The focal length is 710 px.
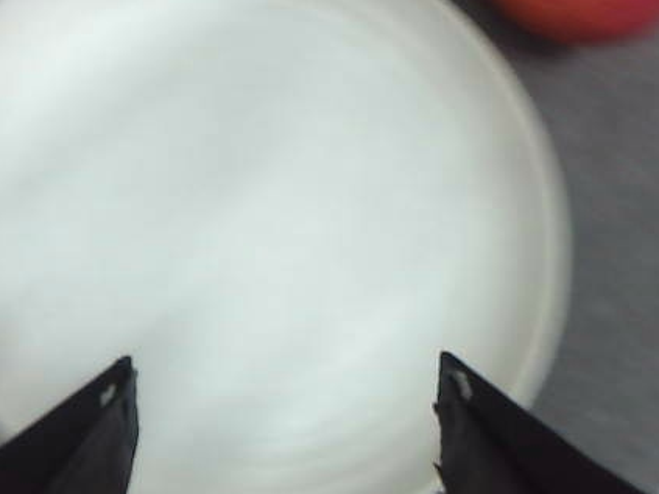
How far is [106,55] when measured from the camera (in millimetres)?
244

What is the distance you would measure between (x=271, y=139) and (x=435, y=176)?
6.2cm

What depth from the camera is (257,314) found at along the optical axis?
24.0cm

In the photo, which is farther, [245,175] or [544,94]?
[544,94]

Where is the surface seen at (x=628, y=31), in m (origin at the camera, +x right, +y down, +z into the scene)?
(0.106, -0.077, 0.255)

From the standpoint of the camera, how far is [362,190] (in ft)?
0.844

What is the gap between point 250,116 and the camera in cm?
25.5

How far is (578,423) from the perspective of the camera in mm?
261

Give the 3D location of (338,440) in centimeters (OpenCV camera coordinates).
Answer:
(0.3, 6.3, 23.7)

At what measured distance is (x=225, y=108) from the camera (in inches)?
9.97

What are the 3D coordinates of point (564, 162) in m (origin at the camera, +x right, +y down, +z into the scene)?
(0.092, -0.033, 0.282)

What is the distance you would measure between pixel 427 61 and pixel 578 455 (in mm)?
195

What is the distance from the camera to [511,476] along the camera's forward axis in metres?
0.095

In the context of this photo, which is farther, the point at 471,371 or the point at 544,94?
the point at 544,94

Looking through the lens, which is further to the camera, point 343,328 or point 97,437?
point 343,328

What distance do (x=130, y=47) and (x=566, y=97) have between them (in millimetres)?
171

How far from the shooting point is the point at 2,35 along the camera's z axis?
0.224 meters

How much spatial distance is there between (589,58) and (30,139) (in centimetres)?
21.9

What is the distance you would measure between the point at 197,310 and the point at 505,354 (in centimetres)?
10.5

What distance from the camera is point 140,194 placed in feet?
0.789

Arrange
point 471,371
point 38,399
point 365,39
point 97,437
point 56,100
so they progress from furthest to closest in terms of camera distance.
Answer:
point 365,39, point 56,100, point 38,399, point 471,371, point 97,437

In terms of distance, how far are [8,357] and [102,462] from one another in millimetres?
125

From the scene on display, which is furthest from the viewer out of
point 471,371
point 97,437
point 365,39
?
point 365,39
